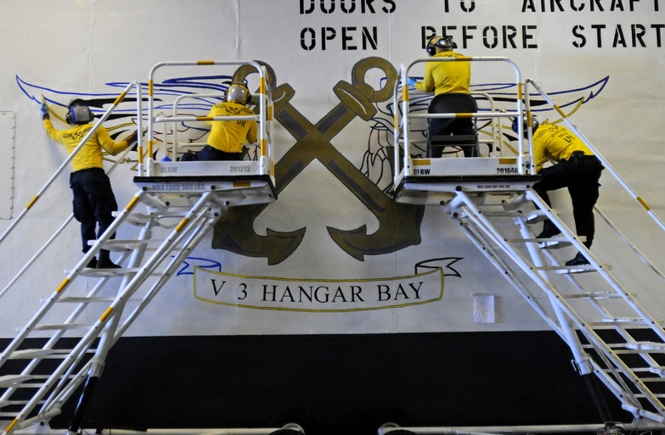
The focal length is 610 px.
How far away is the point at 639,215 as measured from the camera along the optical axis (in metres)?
7.57

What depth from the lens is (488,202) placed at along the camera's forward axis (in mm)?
7371

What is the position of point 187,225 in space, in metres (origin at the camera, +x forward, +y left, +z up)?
(6.24, 1.47, -0.09)

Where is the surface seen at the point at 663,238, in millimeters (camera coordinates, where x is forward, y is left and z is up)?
(7539, -4108, -263)

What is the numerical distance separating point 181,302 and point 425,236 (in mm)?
3082

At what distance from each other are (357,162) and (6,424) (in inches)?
199

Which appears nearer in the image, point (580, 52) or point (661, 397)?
point (661, 397)

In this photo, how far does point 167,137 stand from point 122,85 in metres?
0.89

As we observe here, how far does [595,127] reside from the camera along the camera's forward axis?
7.73m

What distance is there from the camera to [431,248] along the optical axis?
295 inches

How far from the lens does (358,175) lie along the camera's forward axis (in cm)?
761

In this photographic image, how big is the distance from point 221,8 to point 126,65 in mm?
1395

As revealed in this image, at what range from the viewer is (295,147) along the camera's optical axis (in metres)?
7.66

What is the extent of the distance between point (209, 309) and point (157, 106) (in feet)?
8.52

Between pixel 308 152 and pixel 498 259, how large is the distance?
8.64ft

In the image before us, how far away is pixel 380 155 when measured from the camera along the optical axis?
7622mm

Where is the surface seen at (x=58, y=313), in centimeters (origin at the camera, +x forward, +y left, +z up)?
(736, 328, -115)

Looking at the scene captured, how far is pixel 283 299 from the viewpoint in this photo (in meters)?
7.41

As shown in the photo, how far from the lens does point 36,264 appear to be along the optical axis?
746 cm
